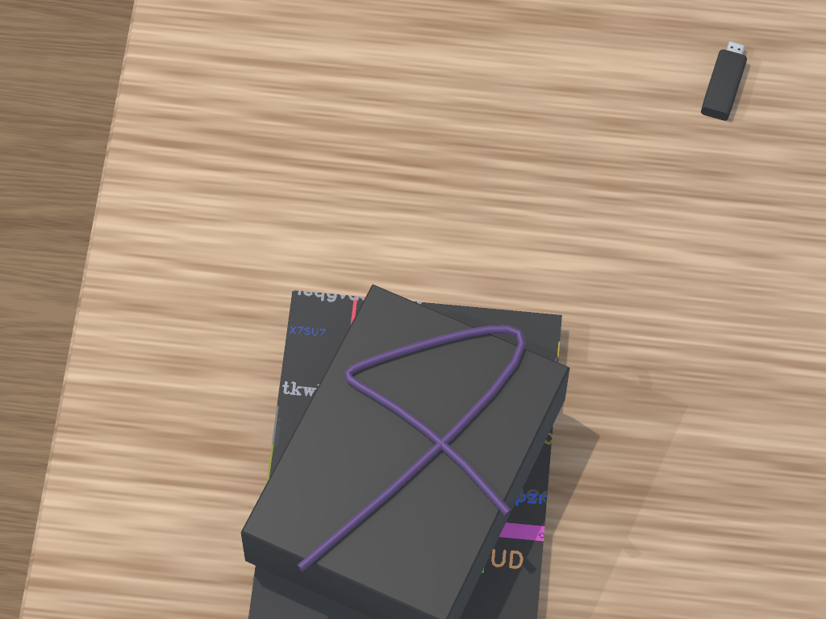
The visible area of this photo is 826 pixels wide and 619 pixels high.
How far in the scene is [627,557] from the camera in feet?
3.67

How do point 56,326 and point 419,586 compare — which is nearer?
point 419,586

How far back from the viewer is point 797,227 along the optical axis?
119.2 cm

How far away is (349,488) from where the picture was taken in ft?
3.54

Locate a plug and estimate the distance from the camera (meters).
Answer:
(724,81), 1.217 meters

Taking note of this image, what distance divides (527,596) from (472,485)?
0.06m

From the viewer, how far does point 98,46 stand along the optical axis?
2.08 meters

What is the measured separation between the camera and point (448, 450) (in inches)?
42.71

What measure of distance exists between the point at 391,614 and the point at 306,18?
32.1 cm

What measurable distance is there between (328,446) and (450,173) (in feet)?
0.58

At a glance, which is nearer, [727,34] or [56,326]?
[727,34]

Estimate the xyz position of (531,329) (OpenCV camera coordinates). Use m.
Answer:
(0.054, 0.009, 1.155)

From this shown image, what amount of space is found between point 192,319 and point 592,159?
20.6 cm

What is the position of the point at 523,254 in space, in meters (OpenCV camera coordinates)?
(0.052, -0.026, 1.185)

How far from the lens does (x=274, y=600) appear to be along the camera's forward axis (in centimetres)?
109.7

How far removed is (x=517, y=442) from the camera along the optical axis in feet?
3.58

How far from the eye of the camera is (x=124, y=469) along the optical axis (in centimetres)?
113.6

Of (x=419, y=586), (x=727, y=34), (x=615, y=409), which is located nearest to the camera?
(x=419, y=586)
